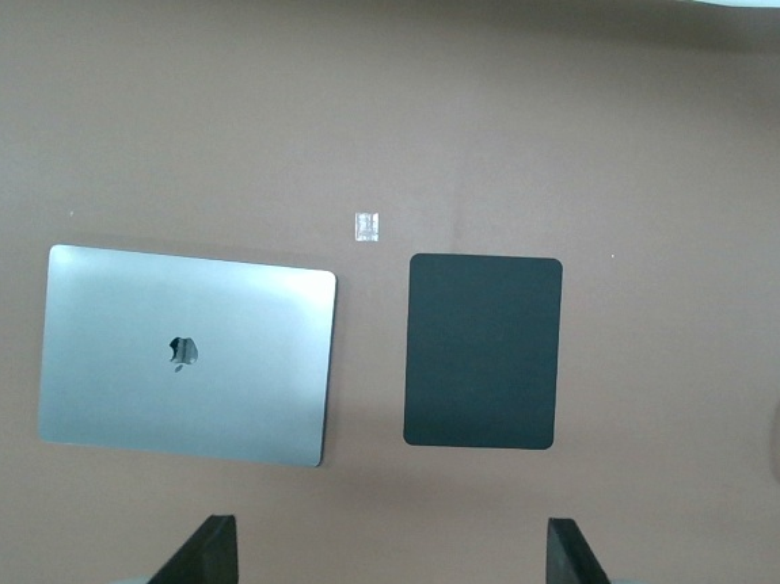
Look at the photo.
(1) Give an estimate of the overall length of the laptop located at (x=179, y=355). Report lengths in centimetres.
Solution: It measures roughly 30.4 centimetres.
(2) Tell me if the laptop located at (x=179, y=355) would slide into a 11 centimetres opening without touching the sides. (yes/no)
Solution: No
